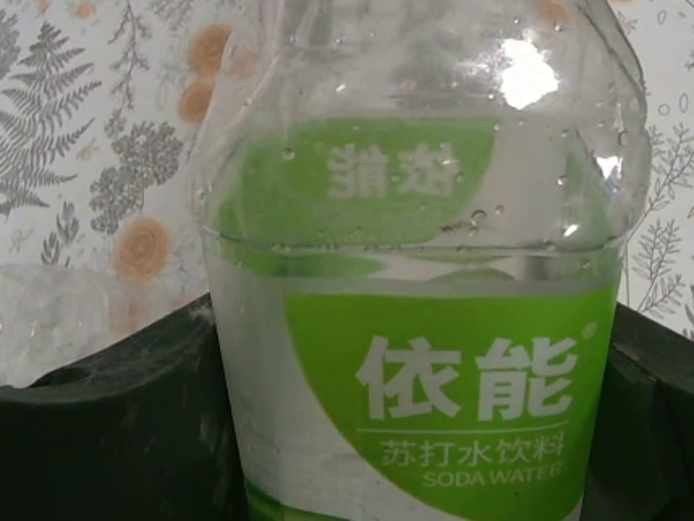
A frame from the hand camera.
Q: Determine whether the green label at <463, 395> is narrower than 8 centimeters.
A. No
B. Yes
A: B. Yes
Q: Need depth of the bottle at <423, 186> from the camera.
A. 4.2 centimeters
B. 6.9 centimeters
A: B. 6.9 centimeters
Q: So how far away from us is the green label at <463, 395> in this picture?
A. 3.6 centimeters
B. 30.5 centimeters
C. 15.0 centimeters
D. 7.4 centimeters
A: D. 7.4 centimeters
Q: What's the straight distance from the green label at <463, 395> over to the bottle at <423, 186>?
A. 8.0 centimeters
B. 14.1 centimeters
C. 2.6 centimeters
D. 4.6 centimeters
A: C. 2.6 centimeters
